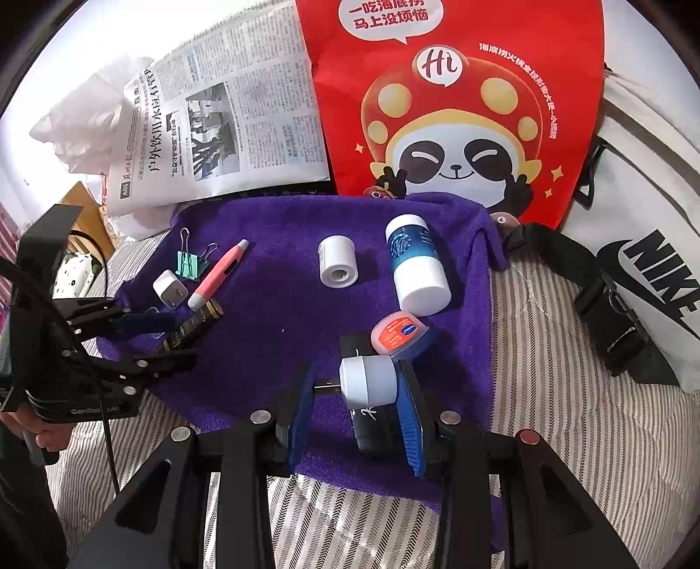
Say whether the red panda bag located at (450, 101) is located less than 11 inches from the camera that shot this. Yes
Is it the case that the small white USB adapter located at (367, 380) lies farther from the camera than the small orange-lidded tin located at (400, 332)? No
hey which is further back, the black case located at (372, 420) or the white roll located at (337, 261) white roll
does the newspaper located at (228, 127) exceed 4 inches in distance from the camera Yes
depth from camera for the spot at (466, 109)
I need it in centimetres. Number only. 15
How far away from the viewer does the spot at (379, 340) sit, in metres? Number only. 0.16
